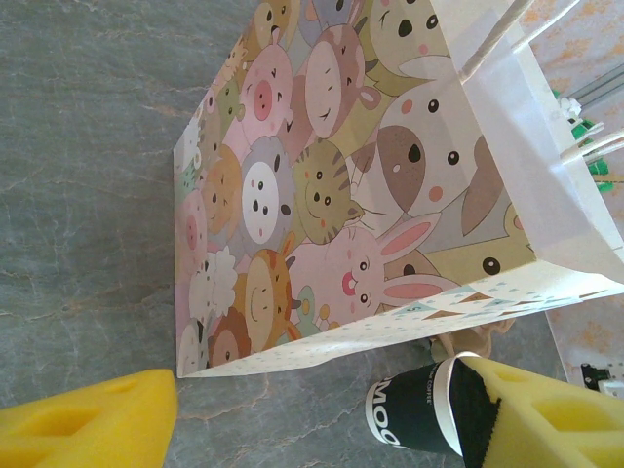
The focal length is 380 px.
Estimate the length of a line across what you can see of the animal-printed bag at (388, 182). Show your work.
Physical size ≈ 30.0 cm
Opposite edges: (175, 190), (590, 176)
Size in pixels = √((590 - 175)² + (190 - 176)²) = 415 px
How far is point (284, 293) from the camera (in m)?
0.199
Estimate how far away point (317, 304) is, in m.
0.176
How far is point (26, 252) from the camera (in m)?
0.266
